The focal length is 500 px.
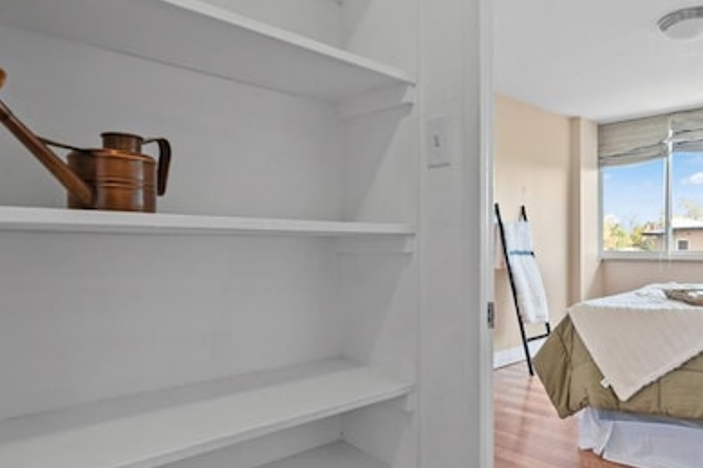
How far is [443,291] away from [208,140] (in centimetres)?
66

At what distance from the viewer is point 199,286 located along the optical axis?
1.22m

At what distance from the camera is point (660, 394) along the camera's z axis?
6.81ft

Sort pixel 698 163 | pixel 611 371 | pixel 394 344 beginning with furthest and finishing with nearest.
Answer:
pixel 698 163 > pixel 611 371 > pixel 394 344

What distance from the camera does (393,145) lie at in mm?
1310

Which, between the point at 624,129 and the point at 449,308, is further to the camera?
the point at 624,129

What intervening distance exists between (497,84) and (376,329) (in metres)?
3.26

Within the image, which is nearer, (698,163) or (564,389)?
(564,389)

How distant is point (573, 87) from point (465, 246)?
3.52 metres

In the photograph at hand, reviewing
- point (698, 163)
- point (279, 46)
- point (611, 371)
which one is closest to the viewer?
point (279, 46)

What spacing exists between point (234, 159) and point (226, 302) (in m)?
0.34

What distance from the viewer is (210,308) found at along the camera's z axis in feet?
4.06

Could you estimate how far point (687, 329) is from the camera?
2040 millimetres

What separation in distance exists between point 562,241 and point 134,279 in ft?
14.9

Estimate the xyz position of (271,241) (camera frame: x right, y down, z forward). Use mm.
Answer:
(-192, 19, 1337)

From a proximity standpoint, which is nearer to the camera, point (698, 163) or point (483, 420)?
point (483, 420)

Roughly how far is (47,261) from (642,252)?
524 centimetres

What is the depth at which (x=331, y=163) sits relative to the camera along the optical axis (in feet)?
4.73

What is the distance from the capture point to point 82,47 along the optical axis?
110 centimetres

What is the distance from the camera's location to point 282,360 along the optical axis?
1.35 meters

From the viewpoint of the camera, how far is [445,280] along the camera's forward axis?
1176 mm

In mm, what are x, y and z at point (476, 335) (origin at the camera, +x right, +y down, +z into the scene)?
(287, 230, 1108)

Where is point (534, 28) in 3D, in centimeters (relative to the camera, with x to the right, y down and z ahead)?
(112, -126, 295)
